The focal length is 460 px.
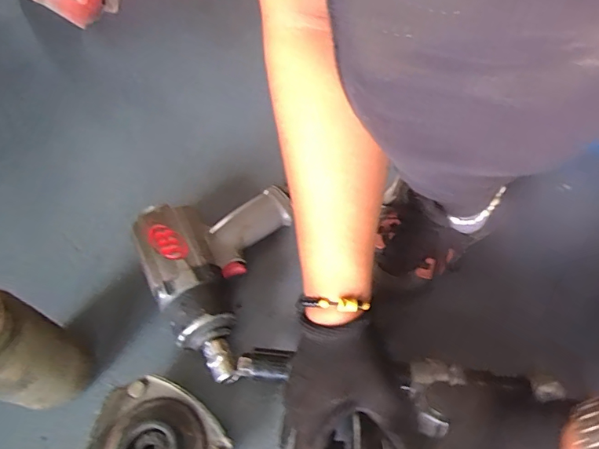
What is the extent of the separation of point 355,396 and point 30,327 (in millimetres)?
268

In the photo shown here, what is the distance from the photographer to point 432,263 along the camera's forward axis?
18.45 inches

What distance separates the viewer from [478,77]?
161 mm

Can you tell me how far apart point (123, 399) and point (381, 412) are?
256mm

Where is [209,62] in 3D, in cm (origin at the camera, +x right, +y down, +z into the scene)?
(-15.3, -28.0, 83.0)

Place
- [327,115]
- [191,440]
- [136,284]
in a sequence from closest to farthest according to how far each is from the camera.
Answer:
[327,115] → [191,440] → [136,284]

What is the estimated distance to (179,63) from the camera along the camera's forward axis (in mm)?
804

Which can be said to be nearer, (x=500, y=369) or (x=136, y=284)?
(x=500, y=369)

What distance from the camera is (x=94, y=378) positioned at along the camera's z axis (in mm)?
494

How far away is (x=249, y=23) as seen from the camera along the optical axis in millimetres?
865

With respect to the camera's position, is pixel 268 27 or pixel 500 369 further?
pixel 500 369

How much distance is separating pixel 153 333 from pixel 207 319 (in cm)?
9.2

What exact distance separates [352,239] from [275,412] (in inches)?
8.55

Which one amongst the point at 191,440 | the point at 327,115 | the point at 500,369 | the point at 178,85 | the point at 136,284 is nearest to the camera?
the point at 327,115

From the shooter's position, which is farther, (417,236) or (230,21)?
(230,21)

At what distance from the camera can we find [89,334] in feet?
1.704

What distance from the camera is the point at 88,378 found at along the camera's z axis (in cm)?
48.6

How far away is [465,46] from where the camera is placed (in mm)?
150

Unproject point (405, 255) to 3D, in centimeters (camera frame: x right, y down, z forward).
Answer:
(11.5, 3.4, 49.4)

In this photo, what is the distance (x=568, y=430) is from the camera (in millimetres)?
235

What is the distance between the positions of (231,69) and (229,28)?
0.074m

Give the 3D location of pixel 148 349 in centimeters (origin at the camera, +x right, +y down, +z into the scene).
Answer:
(-15.7, 13.2, 50.3)

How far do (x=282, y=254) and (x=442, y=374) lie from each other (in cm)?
23.0
